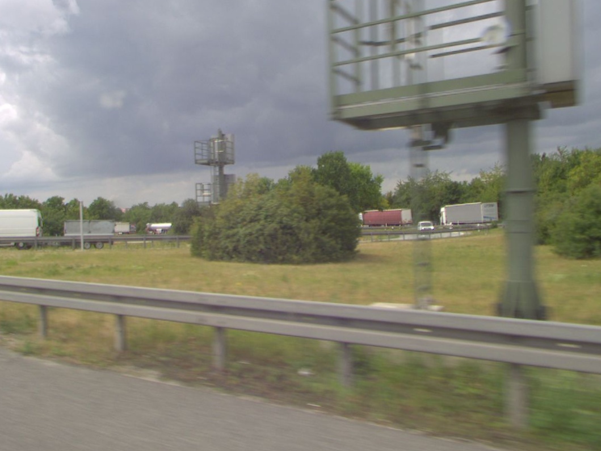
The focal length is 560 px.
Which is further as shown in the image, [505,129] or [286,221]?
[286,221]

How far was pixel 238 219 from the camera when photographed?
72.8ft

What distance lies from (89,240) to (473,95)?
32770 millimetres

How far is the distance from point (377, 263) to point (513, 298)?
17.0m

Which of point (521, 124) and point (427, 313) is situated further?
point (427, 313)

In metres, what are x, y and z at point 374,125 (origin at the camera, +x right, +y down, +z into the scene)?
(0.83, -1.10, 6.42)

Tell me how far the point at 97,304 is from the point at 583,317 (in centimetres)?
759

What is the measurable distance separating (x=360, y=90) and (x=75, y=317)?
5.15 m

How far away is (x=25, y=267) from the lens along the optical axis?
16667mm

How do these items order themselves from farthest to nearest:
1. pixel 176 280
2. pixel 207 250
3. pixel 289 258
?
pixel 207 250 > pixel 289 258 > pixel 176 280

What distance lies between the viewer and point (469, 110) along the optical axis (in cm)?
597

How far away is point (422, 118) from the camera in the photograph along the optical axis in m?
6.17

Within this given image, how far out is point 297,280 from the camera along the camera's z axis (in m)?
14.1

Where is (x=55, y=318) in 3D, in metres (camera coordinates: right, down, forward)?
(-3.56, 1.30, 7.83)

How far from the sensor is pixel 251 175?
930 inches

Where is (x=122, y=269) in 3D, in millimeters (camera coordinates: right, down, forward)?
(-5331, 1265, 16310)

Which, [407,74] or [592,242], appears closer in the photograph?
[407,74]

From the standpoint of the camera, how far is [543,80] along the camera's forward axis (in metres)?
5.07

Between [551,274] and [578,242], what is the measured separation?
6526 mm

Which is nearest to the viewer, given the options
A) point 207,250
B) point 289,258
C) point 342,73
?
point 342,73

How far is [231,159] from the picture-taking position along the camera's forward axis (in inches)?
1265

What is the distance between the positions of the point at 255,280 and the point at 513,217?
30.2 ft

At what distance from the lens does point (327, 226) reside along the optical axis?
22497 mm
